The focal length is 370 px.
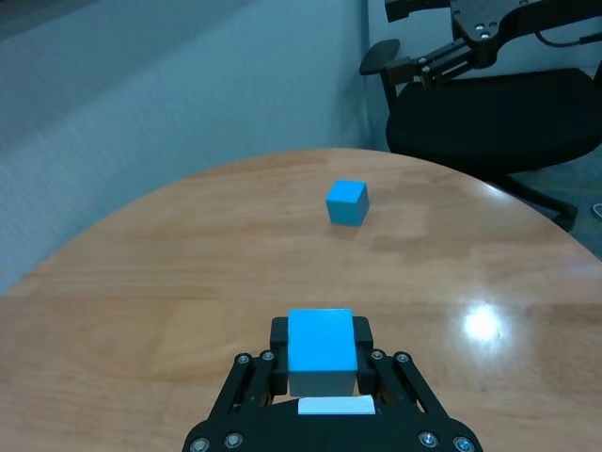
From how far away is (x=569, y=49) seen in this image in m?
1.04

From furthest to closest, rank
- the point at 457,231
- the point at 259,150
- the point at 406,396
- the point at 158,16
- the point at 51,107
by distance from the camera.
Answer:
1. the point at 259,150
2. the point at 158,16
3. the point at 51,107
4. the point at 457,231
5. the point at 406,396

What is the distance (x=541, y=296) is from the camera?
0.25m

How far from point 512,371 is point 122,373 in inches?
11.05

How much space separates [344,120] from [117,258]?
3.076 feet

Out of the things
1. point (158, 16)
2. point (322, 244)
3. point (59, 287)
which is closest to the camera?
point (322, 244)

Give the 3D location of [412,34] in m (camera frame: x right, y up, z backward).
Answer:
(0.362, 0.611, -1.145)

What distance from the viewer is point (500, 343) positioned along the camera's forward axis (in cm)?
23.5

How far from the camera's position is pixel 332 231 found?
0.35 metres

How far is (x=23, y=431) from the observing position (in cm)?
27.8

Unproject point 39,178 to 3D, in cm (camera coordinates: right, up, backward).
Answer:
(-30.5, 6.1, -43.3)

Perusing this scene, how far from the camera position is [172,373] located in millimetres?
281

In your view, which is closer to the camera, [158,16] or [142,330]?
[142,330]

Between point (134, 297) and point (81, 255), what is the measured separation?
12.7 centimetres

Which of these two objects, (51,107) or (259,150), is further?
(259,150)

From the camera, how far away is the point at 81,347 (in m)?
0.33

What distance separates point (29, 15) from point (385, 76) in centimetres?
94.6

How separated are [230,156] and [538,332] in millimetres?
607

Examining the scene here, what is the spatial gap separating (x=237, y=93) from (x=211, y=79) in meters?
0.08

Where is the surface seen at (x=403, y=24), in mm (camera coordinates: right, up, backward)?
(331, 636, -1138)

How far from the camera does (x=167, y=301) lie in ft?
1.11

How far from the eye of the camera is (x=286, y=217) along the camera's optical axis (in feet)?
1.26

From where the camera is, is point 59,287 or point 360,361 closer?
point 360,361
